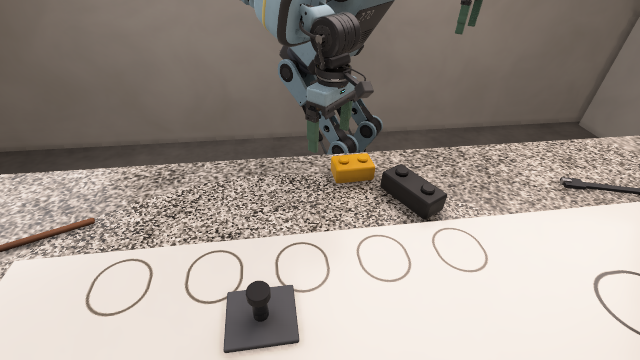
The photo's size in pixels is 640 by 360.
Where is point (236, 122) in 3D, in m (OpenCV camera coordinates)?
(-0.553, -0.381, 2.222)

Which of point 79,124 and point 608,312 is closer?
point 608,312

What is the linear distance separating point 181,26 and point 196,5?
0.467 ft

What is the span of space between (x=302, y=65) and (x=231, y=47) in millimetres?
769

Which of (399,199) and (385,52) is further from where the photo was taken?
(385,52)

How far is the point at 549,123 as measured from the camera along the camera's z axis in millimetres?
2641

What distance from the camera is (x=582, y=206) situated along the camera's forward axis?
2.347 feet

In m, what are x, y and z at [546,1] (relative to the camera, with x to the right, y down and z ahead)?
(1.390, -1.096, 2.058)

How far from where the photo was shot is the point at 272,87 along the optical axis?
6.940 feet

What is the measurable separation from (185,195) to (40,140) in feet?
6.662

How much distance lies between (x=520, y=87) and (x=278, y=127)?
69.01 inches

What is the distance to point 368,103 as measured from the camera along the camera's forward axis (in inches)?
90.19

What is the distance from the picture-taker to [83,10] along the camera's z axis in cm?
171.1

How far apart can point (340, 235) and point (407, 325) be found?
0.627 feet

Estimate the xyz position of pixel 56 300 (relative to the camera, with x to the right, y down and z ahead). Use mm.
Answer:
(-385, 176, 490)

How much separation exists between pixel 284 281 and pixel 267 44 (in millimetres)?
1730

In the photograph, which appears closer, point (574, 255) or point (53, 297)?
point (53, 297)

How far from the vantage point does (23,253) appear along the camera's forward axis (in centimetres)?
57.0

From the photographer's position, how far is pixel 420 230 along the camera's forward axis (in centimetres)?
62.7

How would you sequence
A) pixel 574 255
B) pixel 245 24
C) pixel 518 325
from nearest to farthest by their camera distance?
pixel 518 325 < pixel 574 255 < pixel 245 24

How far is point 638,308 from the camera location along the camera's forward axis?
1.677ft

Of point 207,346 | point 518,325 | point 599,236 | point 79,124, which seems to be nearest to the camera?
point 207,346

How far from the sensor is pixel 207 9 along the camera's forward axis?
1.796m
